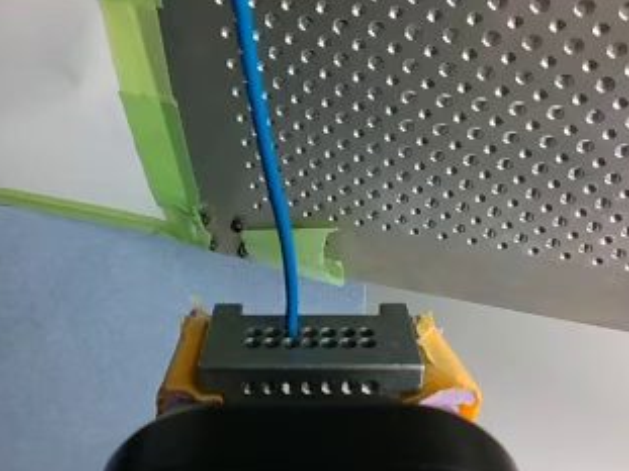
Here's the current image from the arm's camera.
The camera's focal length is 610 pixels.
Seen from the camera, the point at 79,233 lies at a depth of 0.583 m.
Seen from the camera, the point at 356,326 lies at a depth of 0.122 m.
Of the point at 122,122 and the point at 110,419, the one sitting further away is the point at 110,419.
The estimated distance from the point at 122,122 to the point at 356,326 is 0.370 m.
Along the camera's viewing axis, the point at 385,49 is 0.342 m out.
